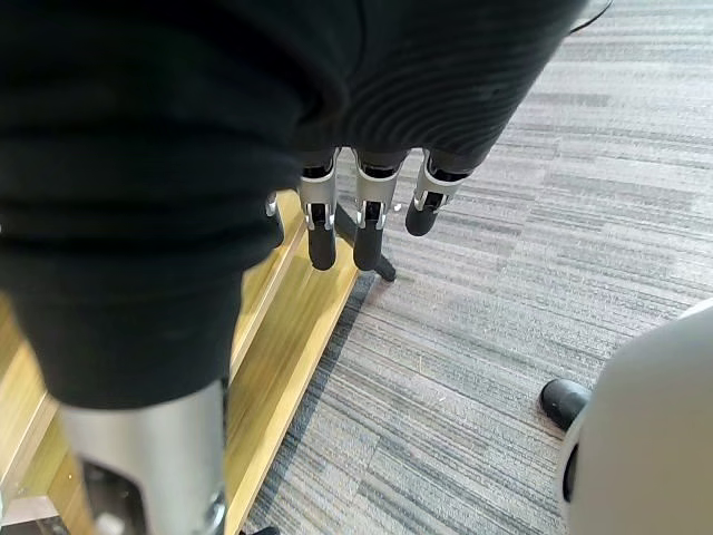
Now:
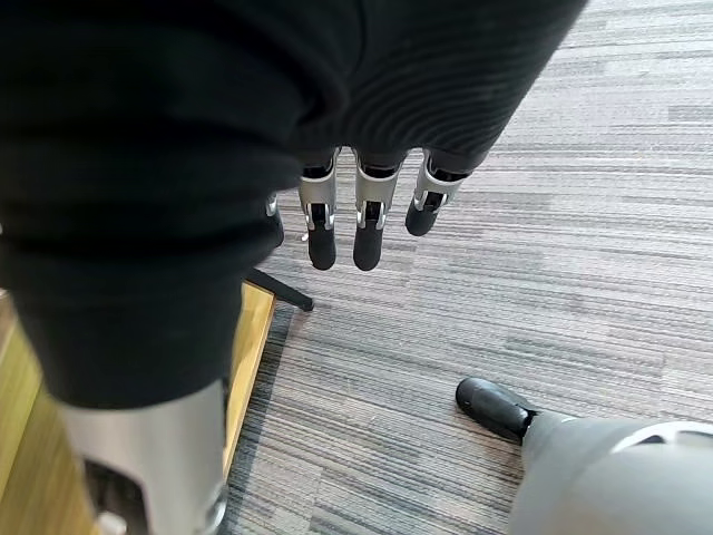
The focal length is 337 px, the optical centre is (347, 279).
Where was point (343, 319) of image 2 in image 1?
[425, 295]
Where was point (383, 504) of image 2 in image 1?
[438, 486]
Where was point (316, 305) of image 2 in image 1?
[399, 277]
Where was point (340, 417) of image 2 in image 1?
[406, 391]
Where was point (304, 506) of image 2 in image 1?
[356, 469]
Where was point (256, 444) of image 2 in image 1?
[318, 399]
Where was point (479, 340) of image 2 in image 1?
[579, 341]
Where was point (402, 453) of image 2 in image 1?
[468, 441]
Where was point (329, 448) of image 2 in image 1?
[389, 419]
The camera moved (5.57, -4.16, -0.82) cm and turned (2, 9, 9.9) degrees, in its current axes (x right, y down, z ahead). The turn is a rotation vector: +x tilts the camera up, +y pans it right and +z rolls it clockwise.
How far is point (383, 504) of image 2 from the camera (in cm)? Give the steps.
Match in image 1: (438, 486)
Lens distortion: small
Without the rotation = (438, 486) rotated by (-2, -9, -9.9) degrees = (419, 480)
Disparity in x = 419 − 383 = 36 px
Pixels from centre = 419 − 347 = 72 px
Depth = (focal length × move right − pixels from centre × move ahead) ÷ disparity = (337 × 5.57 − 72 × (-0.82)) ÷ 36 = (1877.09 − (-59.04)) ÷ 36 = 1936.13 ÷ 36 = 53.8 cm
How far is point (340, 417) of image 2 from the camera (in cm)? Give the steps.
Match in image 1: (406, 391)
Lens distortion: small
Without the rotation = (406, 391) rotated by (-2, -9, -9.9) degrees = (372, 395)
Disparity in x = 372 − 340 = 32 px
Pixels from centre = 372 − 347 = 25 px
Depth = (focal length × move right − pixels from centre × move ahead) ÷ disparity = (337 × 5.57 − 25 × (-0.82)) ÷ 32 = (1877.09 − (-20.5)) ÷ 32 = 1897.59 ÷ 32 = 59.3 cm
